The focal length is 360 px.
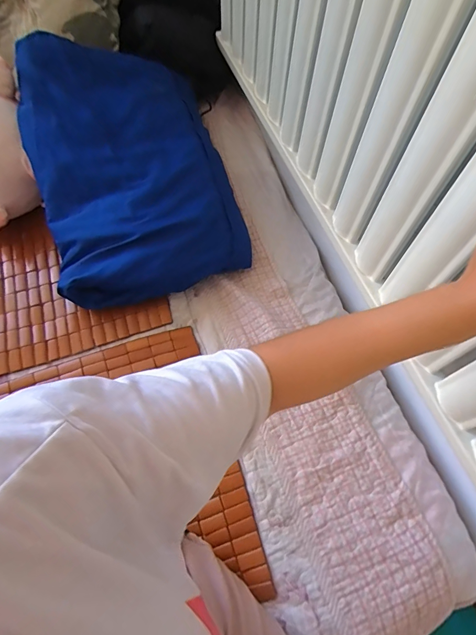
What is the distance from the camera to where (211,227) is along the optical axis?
2.316 ft

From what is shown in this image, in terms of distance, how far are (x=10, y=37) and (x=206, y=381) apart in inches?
39.74

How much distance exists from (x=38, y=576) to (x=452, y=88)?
50.2cm

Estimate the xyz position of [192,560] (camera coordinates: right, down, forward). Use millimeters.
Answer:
(-61, 328, 496)

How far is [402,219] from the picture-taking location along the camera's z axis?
1.590 ft

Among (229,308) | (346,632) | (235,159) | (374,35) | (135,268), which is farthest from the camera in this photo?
(235,159)

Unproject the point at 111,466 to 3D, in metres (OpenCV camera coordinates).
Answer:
(-0.070, 0.083, 0.203)

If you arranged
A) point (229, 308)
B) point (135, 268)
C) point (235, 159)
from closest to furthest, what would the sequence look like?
point (135, 268) → point (229, 308) → point (235, 159)

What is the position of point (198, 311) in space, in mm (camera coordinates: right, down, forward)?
(-82, -13, 746)

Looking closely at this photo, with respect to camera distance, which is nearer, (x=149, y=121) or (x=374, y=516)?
(x=374, y=516)

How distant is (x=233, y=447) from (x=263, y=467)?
12.75 inches

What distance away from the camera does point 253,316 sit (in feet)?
2.336

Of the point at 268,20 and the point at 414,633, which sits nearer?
the point at 414,633

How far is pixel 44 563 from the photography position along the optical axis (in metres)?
0.170

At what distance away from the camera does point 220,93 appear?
1.035 m

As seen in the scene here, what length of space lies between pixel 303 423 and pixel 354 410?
0.097 meters

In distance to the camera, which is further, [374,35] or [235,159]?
[235,159]

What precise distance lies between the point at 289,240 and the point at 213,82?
1.801ft

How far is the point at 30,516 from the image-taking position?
171mm

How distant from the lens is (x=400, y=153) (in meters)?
0.462

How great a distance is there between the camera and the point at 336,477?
603mm

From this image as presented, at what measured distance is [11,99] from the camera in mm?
764

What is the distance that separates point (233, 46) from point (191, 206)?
485mm
